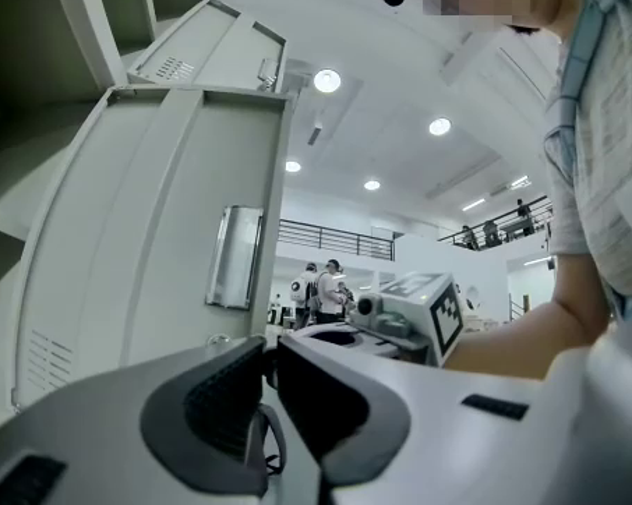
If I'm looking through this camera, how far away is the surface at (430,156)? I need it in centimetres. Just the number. 491.5
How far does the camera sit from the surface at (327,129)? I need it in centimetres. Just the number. 447.3
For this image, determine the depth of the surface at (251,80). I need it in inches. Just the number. 13.1
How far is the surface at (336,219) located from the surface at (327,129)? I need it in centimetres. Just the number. 310.5
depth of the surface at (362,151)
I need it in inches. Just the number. 197.9
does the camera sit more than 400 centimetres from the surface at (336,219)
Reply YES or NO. YES
